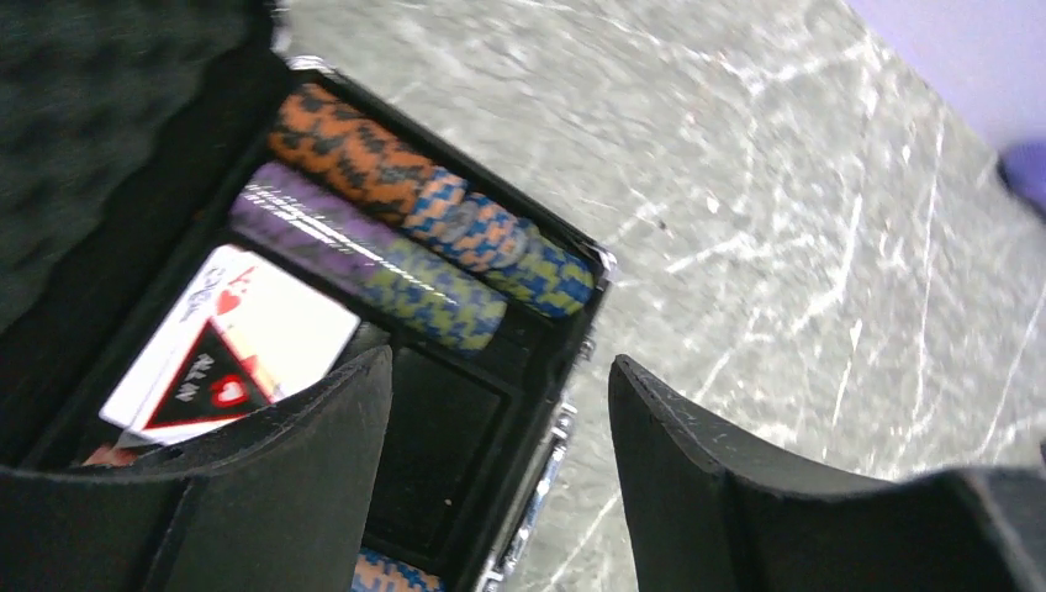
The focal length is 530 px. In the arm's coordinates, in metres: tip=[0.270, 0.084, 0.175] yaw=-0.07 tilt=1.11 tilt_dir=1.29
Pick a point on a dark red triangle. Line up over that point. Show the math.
Dark red triangle: at (204, 382)
Spot straight below the gripper: (396, 376)
Gap right in the picture: about -0.091 m
Gap up in the picture: about -0.006 m
Picture right, in the arm's axes = (cos(yaw), sin(yaw)) = (cos(-0.07), sin(-0.07)) = (0.998, -0.070)
Picture up, in the arm's axes = (-sin(yaw), cos(yaw)) = (0.070, 0.998)
Move = gap right * picture right + gap up * picture up = -0.091 * (0.998, -0.070) + (-0.006) * (0.070, 0.998) = (-0.091, 0.000) m
Target = tip + move = (0.270, 0.084) + (-0.091, 0.000) = (0.179, 0.084) m
Length of the move = sqrt((-0.091)^2 + 0.000^2) = 0.091 m
Already lined up (within 0.02 m)? 0.091 >= 0.02, so no
